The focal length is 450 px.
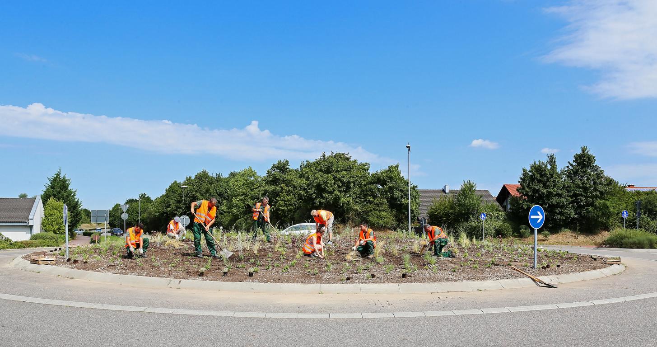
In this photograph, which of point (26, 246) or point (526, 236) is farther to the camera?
point (526, 236)

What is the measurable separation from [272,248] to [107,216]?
19.5m

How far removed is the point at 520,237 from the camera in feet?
124

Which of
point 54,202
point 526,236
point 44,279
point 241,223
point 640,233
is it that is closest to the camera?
point 44,279

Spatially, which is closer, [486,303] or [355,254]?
[486,303]

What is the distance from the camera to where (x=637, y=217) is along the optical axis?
31.3m

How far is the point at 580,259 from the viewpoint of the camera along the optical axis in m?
14.8

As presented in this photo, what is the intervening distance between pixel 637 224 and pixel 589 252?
13453 millimetres

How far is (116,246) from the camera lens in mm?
15031

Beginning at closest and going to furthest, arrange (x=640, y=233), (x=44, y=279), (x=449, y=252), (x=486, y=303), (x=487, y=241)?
1. (x=486, y=303)
2. (x=44, y=279)
3. (x=449, y=252)
4. (x=487, y=241)
5. (x=640, y=233)

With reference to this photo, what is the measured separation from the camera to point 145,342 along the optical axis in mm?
5641

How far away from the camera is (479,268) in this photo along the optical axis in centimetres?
1162

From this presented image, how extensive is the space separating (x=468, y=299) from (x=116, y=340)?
6250mm

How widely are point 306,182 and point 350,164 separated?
4371 mm

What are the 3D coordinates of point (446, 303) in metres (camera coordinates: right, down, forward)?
(2.19, 2.42, 8.40)

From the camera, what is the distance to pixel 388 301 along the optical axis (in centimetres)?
860

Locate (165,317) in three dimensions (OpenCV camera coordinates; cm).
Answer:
(-256, 226, 710)

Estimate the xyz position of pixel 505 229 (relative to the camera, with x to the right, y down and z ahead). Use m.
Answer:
(14.34, 4.53, 36.62)

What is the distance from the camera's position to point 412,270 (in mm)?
10961

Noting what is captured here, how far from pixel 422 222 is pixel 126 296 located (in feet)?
64.5

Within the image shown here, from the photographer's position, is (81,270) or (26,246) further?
(26,246)

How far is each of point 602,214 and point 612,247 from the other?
24.1ft

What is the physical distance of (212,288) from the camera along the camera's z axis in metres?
9.62
